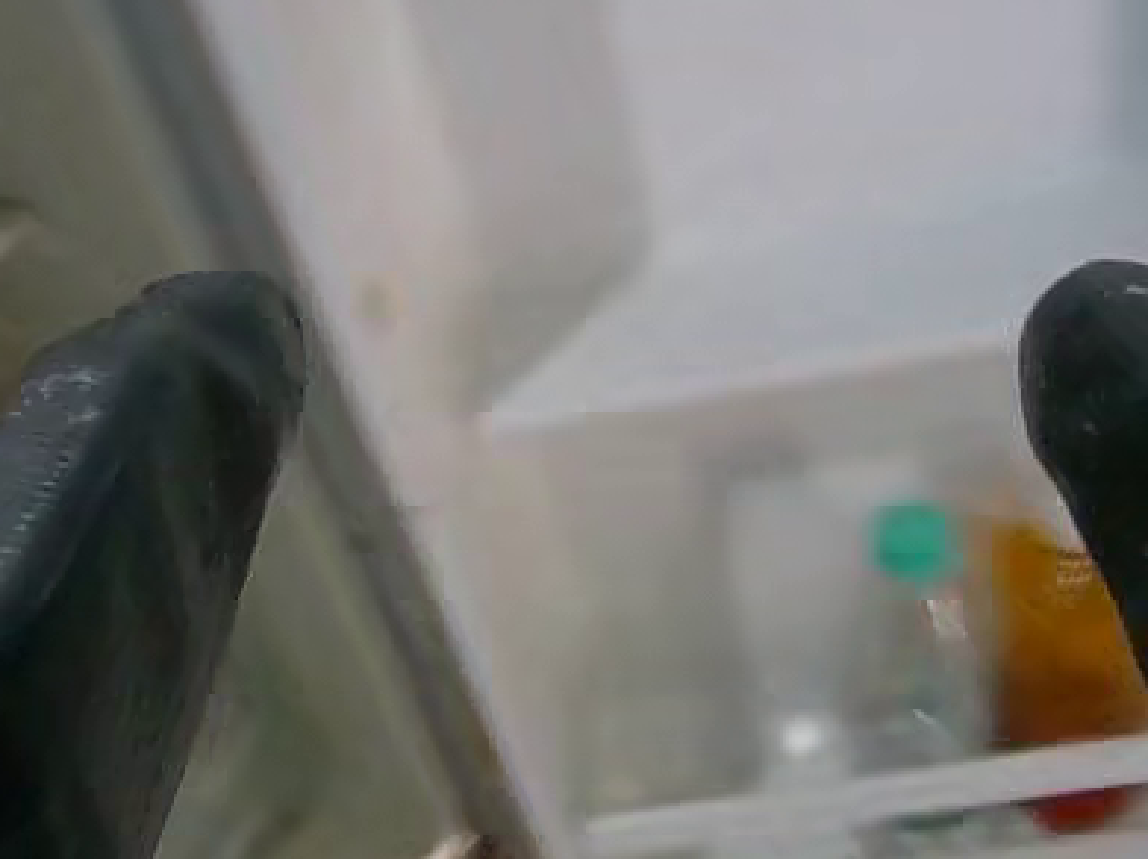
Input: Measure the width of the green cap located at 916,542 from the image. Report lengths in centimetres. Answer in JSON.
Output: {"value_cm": 3.2}
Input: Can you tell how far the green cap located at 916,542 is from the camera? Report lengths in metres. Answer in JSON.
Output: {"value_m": 0.457}
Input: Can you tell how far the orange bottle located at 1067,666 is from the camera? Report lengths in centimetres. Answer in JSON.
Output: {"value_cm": 49.7}
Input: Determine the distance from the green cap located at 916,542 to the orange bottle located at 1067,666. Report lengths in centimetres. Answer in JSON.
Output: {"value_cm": 10.4}
